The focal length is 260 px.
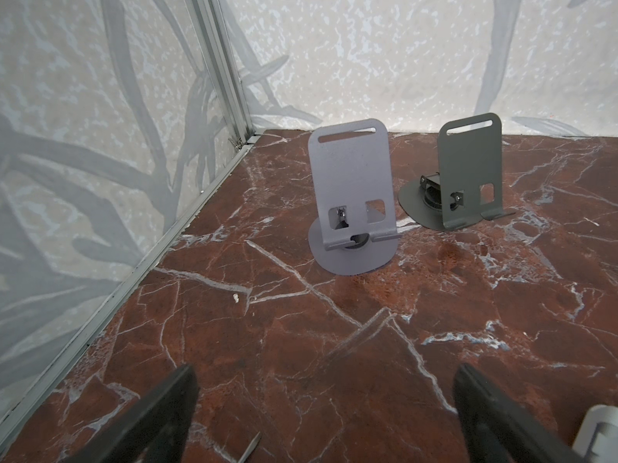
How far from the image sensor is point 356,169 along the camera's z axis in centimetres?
18.8

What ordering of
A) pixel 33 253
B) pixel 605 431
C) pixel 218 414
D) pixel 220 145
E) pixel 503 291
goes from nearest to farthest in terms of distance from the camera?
pixel 605 431 < pixel 218 414 < pixel 503 291 < pixel 33 253 < pixel 220 145

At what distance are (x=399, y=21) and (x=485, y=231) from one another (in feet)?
0.91

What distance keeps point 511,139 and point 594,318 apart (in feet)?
0.80

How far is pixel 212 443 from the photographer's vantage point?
0.517ft

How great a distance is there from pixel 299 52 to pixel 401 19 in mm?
147

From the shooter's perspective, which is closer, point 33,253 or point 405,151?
point 33,253

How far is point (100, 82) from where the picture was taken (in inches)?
11.07

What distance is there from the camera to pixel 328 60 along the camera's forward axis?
38.4 centimetres

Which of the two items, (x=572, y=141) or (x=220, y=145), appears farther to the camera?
(x=220, y=145)

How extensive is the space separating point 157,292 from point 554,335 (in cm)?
30.8

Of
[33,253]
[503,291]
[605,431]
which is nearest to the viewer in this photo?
[605,431]

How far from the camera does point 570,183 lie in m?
0.26

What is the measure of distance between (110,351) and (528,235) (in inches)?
14.06

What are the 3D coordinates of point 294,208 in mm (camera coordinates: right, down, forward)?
(-15, -24, 292)

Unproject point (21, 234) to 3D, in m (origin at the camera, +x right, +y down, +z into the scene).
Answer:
(-0.244, 0.002, 0.238)

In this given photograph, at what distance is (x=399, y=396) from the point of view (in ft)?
0.52

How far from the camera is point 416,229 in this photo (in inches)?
9.66

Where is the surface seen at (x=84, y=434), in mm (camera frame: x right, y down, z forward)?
(-139, 119, 172)

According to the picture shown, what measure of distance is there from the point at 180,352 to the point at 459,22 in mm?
446

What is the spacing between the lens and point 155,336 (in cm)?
21.1

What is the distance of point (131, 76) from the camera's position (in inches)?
12.16

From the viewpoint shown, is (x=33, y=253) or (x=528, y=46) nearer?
(x=33, y=253)
